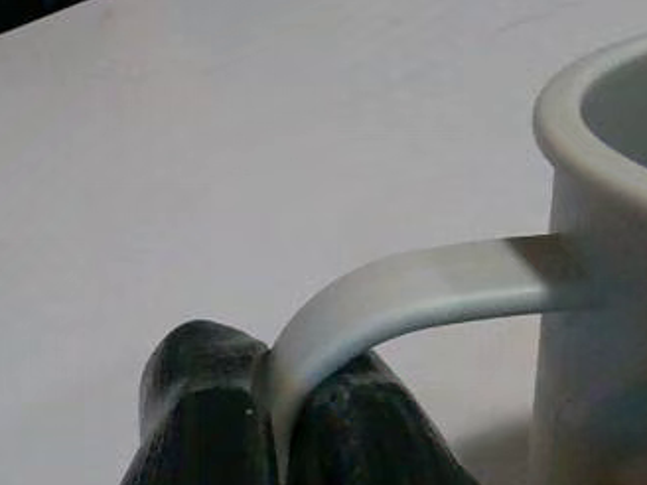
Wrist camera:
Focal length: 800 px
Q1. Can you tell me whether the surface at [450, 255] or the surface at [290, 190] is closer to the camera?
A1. surface at [450, 255]

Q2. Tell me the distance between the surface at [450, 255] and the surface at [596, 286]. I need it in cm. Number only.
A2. 1.6

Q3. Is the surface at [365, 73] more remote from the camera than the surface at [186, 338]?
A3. Yes.

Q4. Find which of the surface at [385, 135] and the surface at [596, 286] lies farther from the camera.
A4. surface at [385, 135]

